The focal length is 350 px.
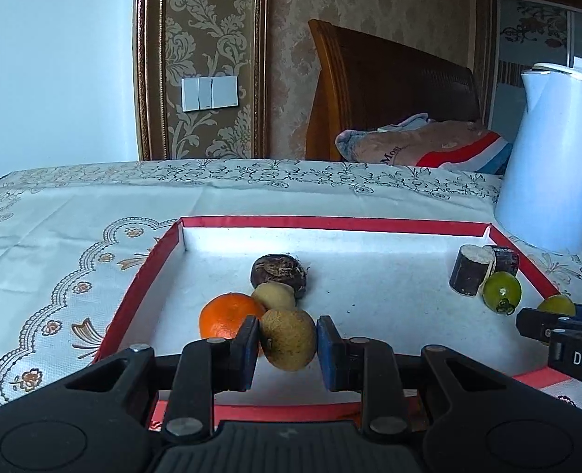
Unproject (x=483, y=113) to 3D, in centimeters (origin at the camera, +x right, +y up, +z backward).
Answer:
(180.2, 115.0, -275.6)

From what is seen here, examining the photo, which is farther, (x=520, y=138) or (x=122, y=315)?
(x=520, y=138)

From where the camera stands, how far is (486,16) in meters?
2.187

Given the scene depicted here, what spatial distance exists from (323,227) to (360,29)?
1304 mm

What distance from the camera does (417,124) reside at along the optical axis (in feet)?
4.761

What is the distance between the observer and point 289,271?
0.836 feet

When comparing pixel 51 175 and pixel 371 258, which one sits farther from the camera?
pixel 51 175

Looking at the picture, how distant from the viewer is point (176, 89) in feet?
2.614

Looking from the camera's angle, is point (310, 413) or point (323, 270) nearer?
point (310, 413)

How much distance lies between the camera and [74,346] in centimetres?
20.0

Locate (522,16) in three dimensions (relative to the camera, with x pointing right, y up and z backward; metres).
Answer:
(2.330, 2.215, -2.379)

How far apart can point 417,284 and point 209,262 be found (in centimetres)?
18.2

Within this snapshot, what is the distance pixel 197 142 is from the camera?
0.901m

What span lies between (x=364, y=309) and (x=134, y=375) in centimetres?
20.0

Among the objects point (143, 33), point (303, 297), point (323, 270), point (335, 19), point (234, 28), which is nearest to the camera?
point (303, 297)

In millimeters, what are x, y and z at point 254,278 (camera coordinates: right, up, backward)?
(-27, -31, -254)

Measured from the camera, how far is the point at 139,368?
0.262ft

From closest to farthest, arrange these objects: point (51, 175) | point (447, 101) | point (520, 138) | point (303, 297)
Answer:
point (303, 297) → point (520, 138) → point (51, 175) → point (447, 101)

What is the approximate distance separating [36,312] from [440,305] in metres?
0.327

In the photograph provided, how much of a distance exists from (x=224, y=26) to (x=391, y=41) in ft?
2.971

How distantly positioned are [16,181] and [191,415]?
68.9 cm

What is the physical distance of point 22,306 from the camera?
0.736 ft

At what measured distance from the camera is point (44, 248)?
307 millimetres
